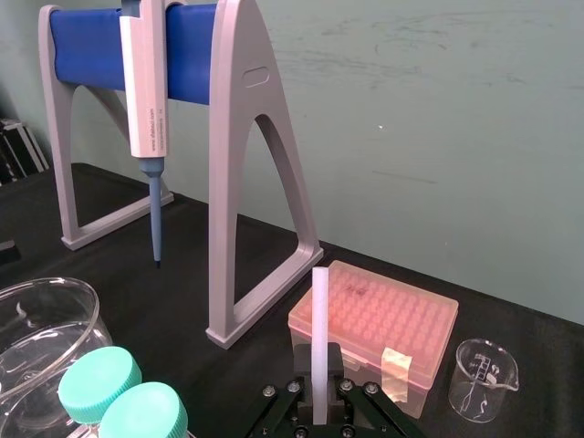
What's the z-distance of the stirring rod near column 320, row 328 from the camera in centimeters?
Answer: Roughly 15.2 cm
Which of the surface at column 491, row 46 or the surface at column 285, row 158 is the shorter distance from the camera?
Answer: The surface at column 285, row 158
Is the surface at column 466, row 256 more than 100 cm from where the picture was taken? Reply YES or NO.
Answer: NO
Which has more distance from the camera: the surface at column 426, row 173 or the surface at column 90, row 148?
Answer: The surface at column 90, row 148
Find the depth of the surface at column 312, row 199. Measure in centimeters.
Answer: Roughly 80.1 cm
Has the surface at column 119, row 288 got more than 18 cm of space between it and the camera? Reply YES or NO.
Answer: YES
